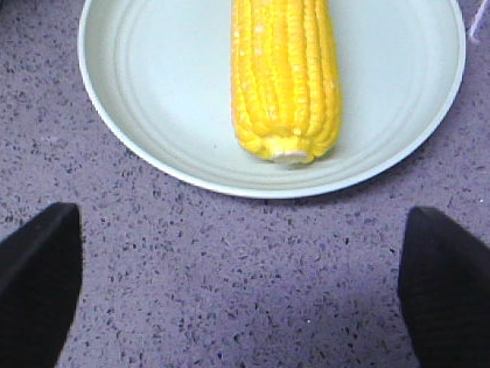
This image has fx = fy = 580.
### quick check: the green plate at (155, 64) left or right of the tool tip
left

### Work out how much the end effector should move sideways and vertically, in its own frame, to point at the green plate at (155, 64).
4.7 cm to the left / 2.0 cm down

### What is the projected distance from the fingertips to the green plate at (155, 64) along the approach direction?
roughly 19.2 cm

